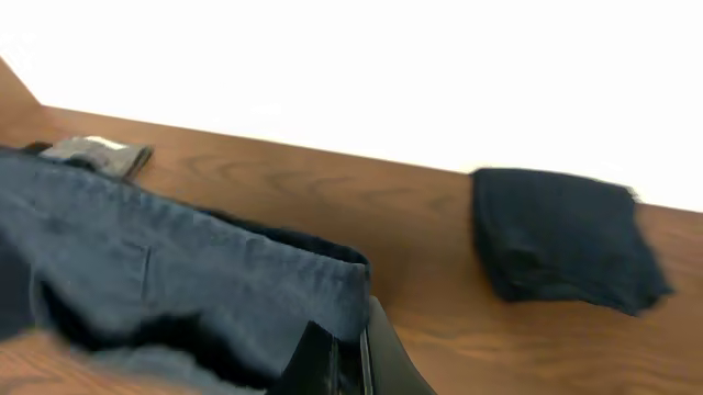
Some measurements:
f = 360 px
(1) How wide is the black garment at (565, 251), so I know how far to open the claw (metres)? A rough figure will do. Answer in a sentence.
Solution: I'd estimate 0.29 m.
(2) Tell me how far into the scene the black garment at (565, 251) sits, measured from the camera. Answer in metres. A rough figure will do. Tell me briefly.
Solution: Maybe 0.55 m.
